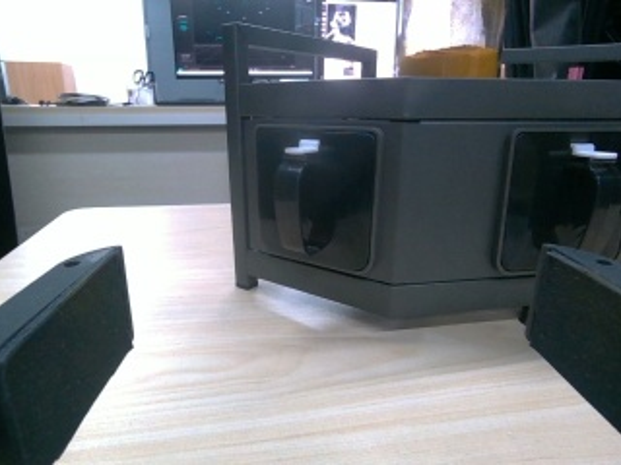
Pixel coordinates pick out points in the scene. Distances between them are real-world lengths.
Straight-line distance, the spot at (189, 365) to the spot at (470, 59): 24.0 cm.
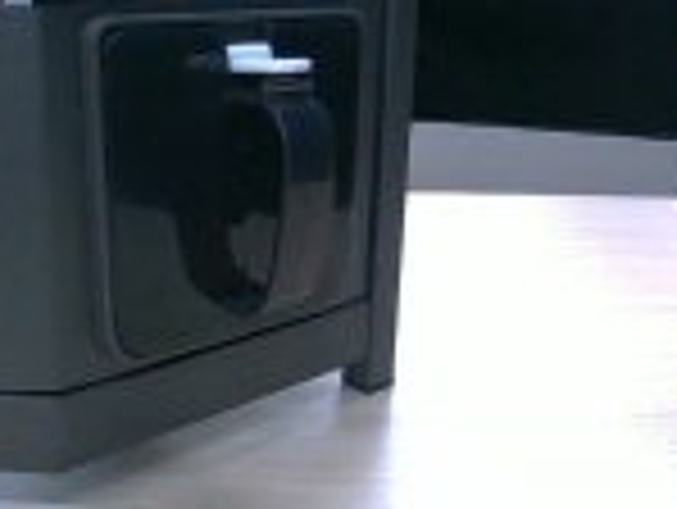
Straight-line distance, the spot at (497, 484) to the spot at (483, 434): 2.7 cm.
